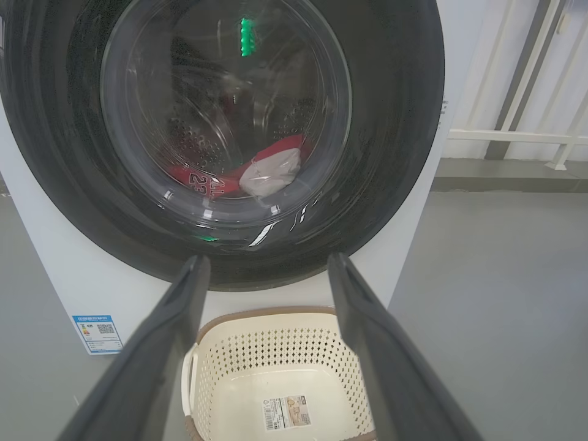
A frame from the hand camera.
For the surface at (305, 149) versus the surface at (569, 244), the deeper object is the surface at (569, 244).
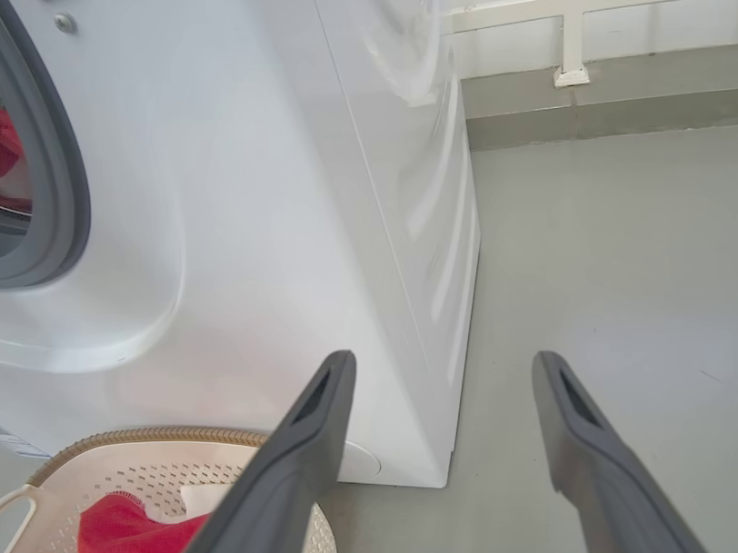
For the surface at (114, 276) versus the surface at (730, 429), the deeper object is the surface at (730, 429).
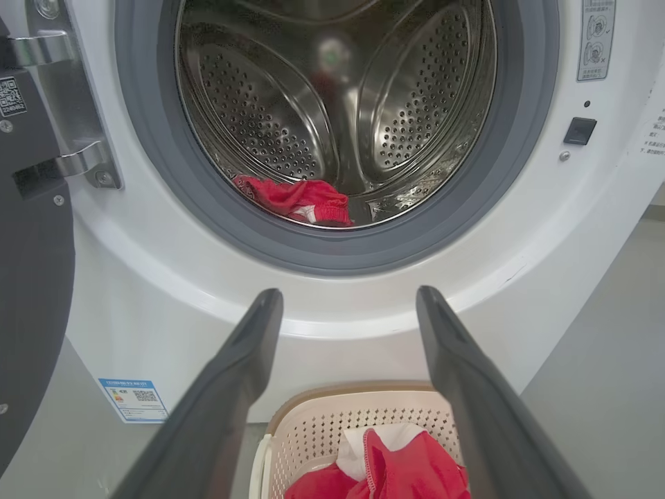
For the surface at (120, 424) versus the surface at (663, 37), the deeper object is the surface at (120, 424).
